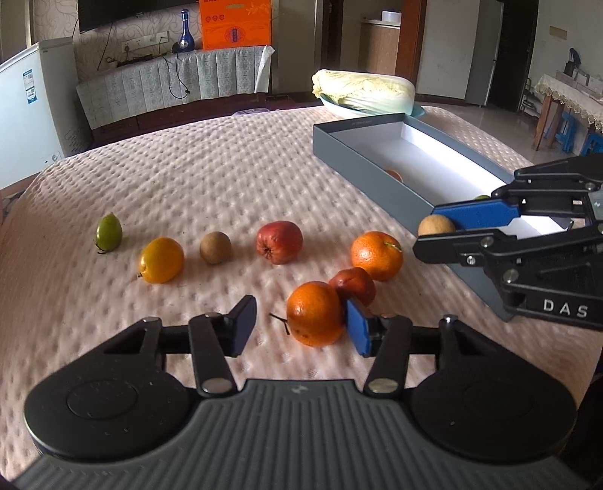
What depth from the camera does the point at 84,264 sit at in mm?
207

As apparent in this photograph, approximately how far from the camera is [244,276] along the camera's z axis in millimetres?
210

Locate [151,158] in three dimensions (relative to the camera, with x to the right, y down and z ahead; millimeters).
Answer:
(-217, -114, 358)

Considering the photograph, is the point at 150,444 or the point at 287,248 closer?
the point at 150,444

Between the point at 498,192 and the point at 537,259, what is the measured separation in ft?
0.225

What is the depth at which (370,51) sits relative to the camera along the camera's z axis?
2836 millimetres

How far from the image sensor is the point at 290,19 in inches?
63.13

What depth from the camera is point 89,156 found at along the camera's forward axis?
0.382 meters

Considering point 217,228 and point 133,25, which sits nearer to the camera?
point 217,228

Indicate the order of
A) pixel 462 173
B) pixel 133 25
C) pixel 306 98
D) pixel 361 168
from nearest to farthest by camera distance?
pixel 361 168 → pixel 462 173 → pixel 133 25 → pixel 306 98

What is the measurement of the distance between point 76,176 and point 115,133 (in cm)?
146.7

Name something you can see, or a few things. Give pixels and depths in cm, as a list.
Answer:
- oranges (316, 313): 13.9 cm
- box (381, 190): 26.6 cm
- bedspread (189, 181): 31.2 cm

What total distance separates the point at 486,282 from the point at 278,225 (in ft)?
0.559

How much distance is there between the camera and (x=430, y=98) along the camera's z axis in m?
2.458

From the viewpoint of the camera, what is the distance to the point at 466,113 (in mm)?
2446

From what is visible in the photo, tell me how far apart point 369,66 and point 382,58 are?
0.297 metres

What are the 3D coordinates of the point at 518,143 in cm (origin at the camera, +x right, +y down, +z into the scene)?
(209.8, -89.0, 199.3)

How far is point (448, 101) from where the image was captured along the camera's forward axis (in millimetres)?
2538
